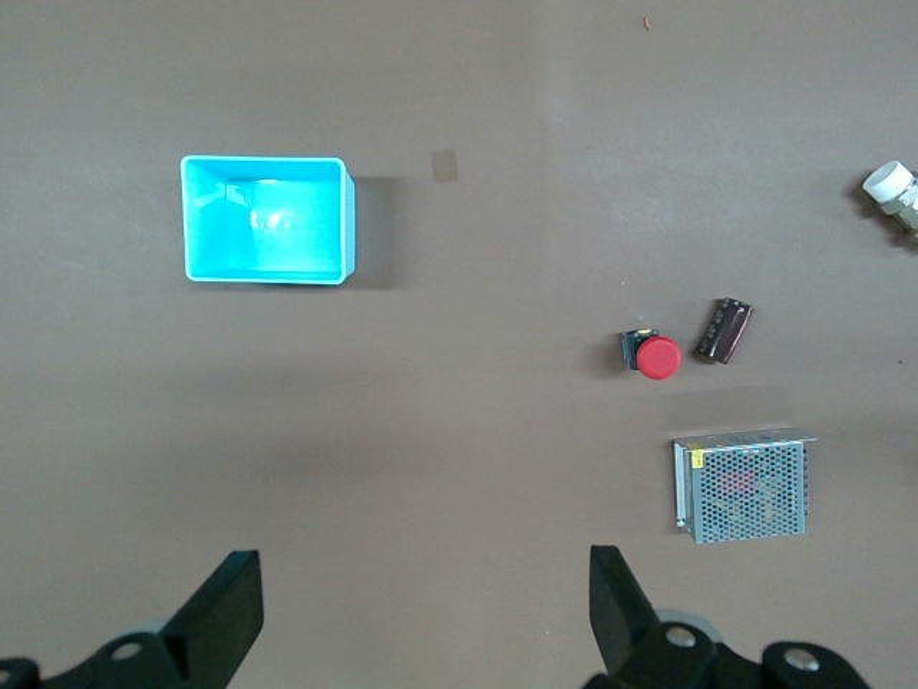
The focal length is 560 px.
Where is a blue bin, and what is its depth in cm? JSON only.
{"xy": [266, 218], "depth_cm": 55.4}
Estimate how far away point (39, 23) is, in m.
0.532
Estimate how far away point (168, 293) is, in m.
0.567
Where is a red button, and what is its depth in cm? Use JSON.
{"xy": [657, 355], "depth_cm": 49.0}
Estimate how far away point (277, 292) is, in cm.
56.5
